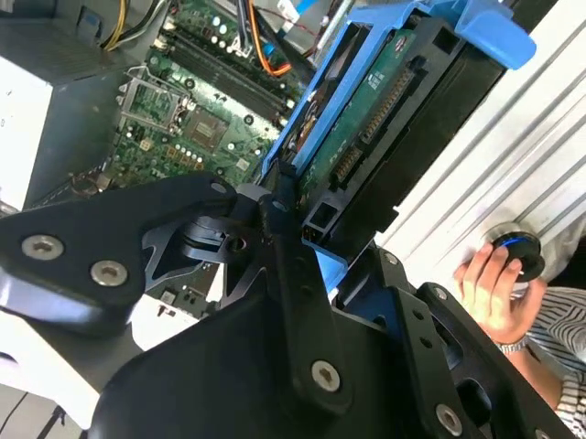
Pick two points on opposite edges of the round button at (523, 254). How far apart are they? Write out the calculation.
Real span ≈ 7.4 cm
Edges: (500, 225), (539, 275)
Span in the image = √((539 - 500)² + (275 - 225)²) = 63 px
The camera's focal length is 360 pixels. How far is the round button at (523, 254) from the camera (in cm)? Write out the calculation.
Depth = focal length · real span / span in the image = 360 · 7.4 / 63 = 42.3 cm
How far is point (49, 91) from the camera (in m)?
0.271
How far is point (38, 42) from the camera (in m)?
0.312
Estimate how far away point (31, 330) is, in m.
0.064
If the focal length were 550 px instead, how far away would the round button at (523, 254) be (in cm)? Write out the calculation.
Depth = focal length · real span / span in the image = 550 · 7.4 / 63 = 64.6 cm
